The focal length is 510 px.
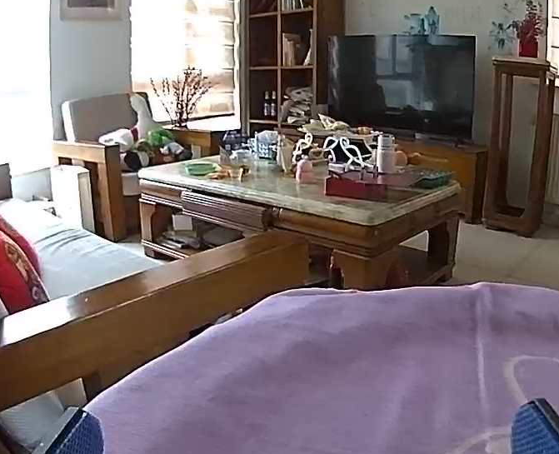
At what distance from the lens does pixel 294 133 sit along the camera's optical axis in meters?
2.663

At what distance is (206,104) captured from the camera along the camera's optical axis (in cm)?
423.9

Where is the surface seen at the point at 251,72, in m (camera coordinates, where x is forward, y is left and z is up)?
(4.469, 0.261, 1.382)

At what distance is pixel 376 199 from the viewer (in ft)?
6.348

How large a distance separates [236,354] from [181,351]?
0.139ft

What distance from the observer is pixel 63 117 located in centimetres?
331.0

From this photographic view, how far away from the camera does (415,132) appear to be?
140.47 inches

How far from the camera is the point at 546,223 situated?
10.359 ft

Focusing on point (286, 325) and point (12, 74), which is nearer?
point (286, 325)

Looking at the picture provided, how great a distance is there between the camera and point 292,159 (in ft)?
7.880

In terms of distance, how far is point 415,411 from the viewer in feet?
0.966

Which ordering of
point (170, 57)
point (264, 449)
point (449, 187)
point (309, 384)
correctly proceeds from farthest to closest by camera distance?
point (170, 57), point (449, 187), point (309, 384), point (264, 449)

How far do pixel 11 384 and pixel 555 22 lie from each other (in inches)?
145.53

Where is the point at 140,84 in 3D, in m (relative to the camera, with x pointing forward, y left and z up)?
(3.732, 1.063, 1.095)

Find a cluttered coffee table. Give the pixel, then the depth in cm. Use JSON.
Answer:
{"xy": [302, 203], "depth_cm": 191.4}

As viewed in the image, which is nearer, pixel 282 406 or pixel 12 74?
pixel 282 406

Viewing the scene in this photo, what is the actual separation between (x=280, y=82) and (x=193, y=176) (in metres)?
2.194

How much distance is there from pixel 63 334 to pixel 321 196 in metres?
1.349
